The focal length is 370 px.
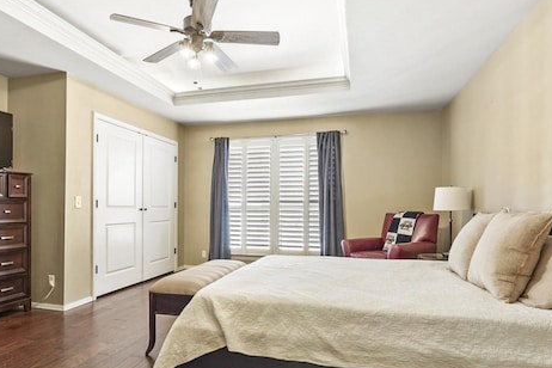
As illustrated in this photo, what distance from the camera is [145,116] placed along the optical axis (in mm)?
5007

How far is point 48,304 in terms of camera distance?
3494 millimetres

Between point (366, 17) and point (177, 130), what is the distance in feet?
12.7

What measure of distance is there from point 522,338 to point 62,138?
393 centimetres

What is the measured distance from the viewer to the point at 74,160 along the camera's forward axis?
145 inches

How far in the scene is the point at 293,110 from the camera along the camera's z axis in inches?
204

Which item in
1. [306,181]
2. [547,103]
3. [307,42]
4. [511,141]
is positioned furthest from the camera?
[306,181]

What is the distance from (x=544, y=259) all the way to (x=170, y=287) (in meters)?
2.08

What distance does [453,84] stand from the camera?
4164 mm

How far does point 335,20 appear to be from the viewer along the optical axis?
3.25 meters

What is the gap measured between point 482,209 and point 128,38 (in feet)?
12.1

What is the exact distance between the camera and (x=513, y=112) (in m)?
2.93

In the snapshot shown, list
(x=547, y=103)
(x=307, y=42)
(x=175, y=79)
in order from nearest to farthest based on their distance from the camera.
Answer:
(x=547, y=103), (x=307, y=42), (x=175, y=79)

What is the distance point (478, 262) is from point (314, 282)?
912 millimetres

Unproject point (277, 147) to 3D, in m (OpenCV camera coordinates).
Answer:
(0.01, -0.55, 5.69)

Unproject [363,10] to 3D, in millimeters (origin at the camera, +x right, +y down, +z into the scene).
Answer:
(583, -1166, 2616)

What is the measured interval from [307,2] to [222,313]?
94.5 inches

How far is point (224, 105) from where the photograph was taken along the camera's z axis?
4.87m

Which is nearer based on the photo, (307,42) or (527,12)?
(527,12)

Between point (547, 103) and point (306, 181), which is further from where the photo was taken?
point (306, 181)

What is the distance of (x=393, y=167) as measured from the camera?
5301mm

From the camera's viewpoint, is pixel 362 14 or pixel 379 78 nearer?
pixel 362 14

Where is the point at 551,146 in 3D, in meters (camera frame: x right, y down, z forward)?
(1.67, -0.22, 2.38)
